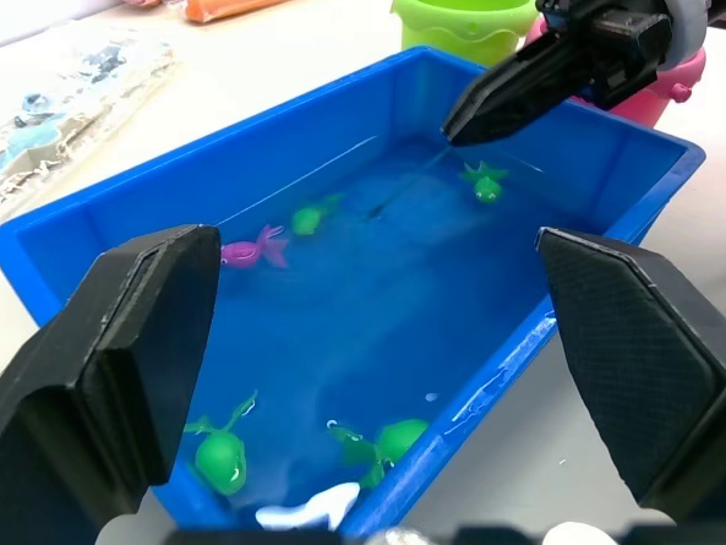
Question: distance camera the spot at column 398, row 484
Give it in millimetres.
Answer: It's 128mm away.

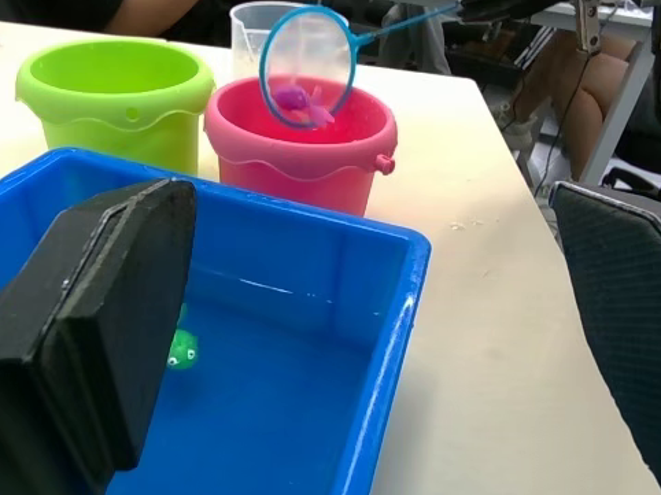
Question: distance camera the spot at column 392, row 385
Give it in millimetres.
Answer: It's 181mm away.

